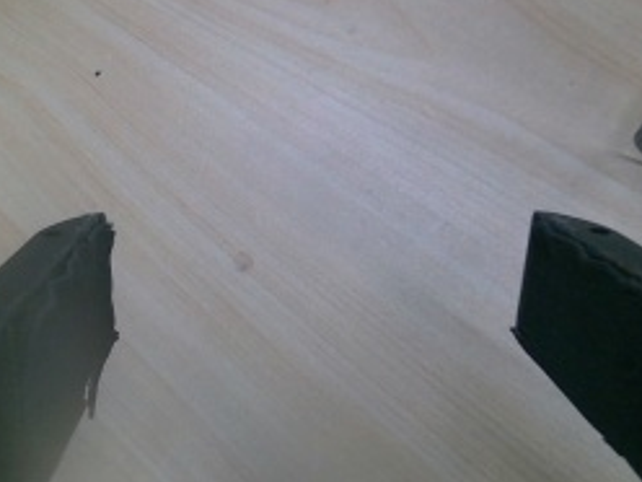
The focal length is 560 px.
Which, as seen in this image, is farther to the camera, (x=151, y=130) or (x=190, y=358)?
(x=151, y=130)

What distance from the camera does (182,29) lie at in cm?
20.1

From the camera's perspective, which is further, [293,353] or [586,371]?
[293,353]

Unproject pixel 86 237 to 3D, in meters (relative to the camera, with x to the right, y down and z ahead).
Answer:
(-0.037, -0.001, 0.086)

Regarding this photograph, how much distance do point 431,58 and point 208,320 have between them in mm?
107

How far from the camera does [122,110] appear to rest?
7.80 inches

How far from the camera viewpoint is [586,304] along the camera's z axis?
0.084 meters

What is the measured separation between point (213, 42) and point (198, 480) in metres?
0.144

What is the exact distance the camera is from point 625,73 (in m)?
0.164

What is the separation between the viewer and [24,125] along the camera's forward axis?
0.207 meters

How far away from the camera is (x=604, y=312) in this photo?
0.081 metres

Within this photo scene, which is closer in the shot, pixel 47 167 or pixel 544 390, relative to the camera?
pixel 544 390

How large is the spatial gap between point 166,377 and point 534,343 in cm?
11.2

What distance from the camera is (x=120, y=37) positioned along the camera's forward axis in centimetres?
20.7

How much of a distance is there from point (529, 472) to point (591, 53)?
0.380 feet

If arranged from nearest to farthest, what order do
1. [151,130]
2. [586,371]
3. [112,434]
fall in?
1. [586,371]
2. [112,434]
3. [151,130]

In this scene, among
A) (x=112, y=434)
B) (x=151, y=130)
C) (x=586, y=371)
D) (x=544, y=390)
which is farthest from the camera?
(x=151, y=130)

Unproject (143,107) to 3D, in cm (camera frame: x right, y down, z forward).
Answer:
(-6.4, -4.8, 19.6)

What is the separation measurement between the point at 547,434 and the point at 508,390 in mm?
13

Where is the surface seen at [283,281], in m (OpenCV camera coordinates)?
(-0.012, 0.012, 0.169)

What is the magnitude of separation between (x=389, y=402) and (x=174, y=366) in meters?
0.065

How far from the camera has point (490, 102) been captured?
0.556 ft

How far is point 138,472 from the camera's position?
164mm
